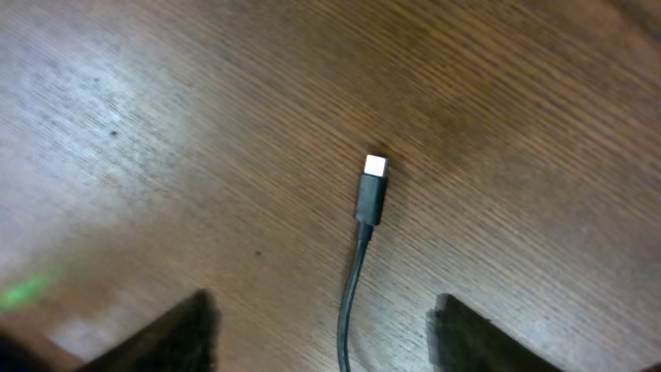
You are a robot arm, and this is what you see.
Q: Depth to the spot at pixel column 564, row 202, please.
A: It's roughly 11.5 centimeters from the lens.
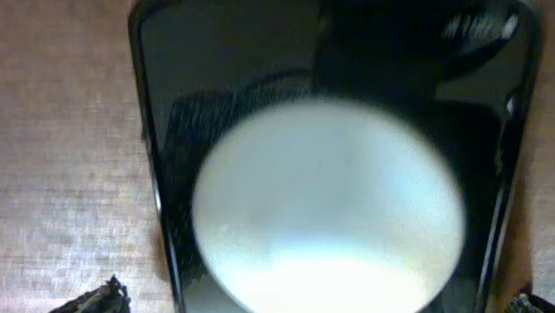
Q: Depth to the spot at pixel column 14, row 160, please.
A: It's roughly 10.7 centimeters from the lens.
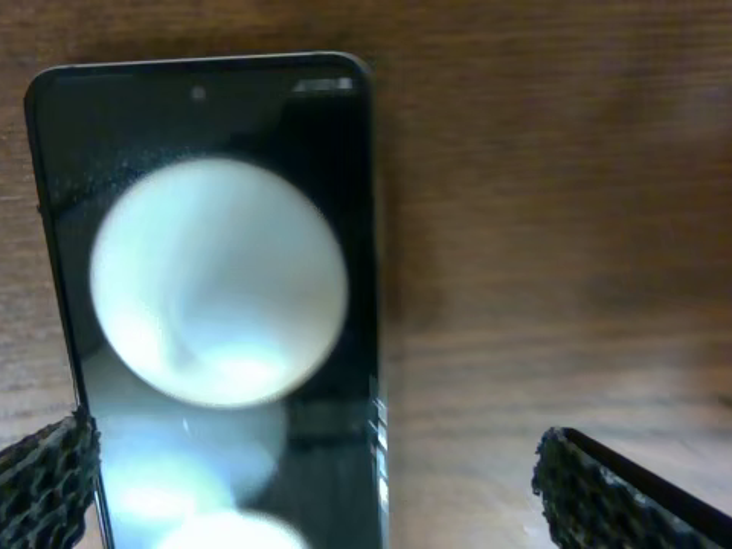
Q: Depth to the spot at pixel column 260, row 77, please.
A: It's roughly 10.4 centimeters from the lens.
